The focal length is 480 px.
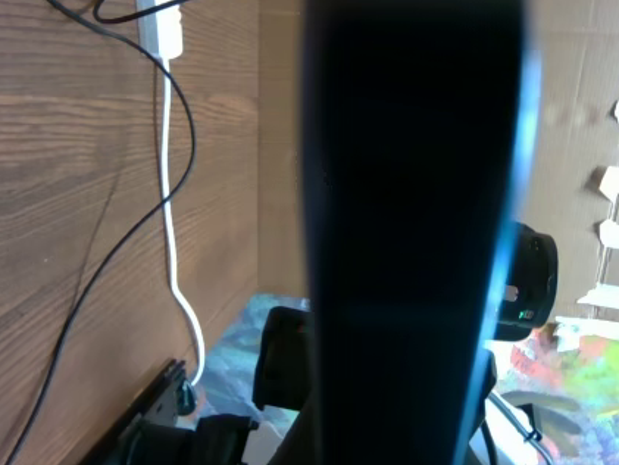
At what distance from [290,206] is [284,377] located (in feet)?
2.808

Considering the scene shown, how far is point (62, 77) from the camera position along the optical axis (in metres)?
0.445

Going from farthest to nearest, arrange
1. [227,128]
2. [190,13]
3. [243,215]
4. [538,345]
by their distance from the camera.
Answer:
1. [538,345]
2. [243,215]
3. [227,128]
4. [190,13]

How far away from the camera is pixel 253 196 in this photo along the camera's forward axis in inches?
40.22

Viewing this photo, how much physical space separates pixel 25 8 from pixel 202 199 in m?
0.388

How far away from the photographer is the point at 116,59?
516 mm

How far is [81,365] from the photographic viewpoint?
1.677ft

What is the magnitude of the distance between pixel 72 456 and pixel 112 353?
10.6 centimetres

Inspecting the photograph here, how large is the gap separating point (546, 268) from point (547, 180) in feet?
2.632

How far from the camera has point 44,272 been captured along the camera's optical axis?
0.450 metres

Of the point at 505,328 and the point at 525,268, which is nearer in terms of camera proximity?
the point at 525,268

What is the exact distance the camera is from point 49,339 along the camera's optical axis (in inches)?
18.23

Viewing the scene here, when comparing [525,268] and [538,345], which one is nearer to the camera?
[525,268]

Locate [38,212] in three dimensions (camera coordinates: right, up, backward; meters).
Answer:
(-0.230, 0.017, -0.435)

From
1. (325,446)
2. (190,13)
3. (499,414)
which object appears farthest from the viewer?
(190,13)

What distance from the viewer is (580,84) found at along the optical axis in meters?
0.881

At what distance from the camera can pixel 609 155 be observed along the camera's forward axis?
2.962ft

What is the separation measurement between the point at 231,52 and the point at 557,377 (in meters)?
0.992

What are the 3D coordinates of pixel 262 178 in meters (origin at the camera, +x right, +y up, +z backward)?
(-0.099, 0.117, -1.052)

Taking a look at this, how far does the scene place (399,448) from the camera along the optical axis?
0.197ft

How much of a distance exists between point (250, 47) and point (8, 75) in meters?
0.586

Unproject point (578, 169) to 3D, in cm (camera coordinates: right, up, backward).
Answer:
(55.4, 12.8, -92.5)

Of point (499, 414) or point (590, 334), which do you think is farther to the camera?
point (590, 334)
